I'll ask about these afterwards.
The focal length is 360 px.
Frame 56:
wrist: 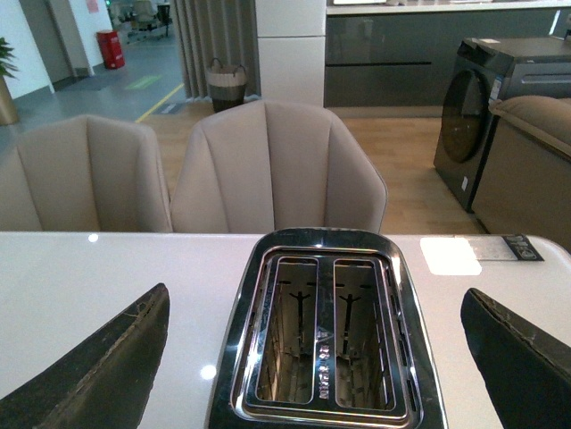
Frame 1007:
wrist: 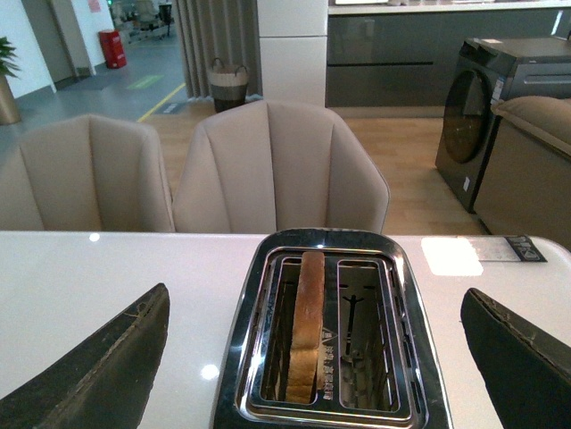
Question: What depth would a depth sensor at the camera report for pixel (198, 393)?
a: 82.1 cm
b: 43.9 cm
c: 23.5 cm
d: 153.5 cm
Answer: b

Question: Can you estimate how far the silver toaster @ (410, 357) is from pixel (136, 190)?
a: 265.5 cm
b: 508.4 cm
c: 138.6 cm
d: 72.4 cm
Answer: d

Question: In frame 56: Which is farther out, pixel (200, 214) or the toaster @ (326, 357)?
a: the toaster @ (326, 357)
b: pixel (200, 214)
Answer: b

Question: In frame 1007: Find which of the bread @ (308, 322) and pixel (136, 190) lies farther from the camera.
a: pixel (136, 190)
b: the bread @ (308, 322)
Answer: a

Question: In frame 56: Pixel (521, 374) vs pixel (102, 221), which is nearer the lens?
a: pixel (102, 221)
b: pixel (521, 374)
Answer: b

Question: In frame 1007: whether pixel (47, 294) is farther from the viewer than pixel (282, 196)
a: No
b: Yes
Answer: a

